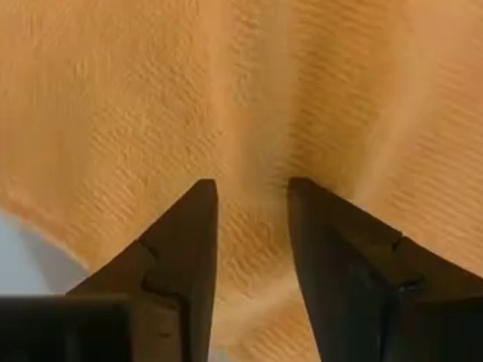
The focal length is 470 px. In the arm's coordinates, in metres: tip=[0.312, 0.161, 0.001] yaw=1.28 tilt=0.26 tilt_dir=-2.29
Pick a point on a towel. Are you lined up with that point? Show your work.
Towel: at (365, 19)
Spot straight below the gripper: (253, 189)
Offset right in the image ≈ 0.023 m
Offset up in the image ≈ 0.039 m
Image right, in the arm's axes = (cos(yaw), sin(yaw)) = (cos(1.28), sin(1.28)) = (0.287, 0.958)
Image up, in the arm's axes = (-sin(yaw), cos(yaw)) = (-0.958, 0.287)
Move = offset right · image right + offset up · image up = 0.023 · (0.287, 0.958) + 0.039 · (-0.958, 0.287) = (-0.031, 0.033) m
Target = tip + move = (0.312, 0.161) + (-0.031, 0.033) = (0.281, 0.194) m
Length of the move = √((-0.031)² + 0.033²) = 0.045 m
Lined up (within 0.02 m)? 0.045 ≥ 0.02, so no
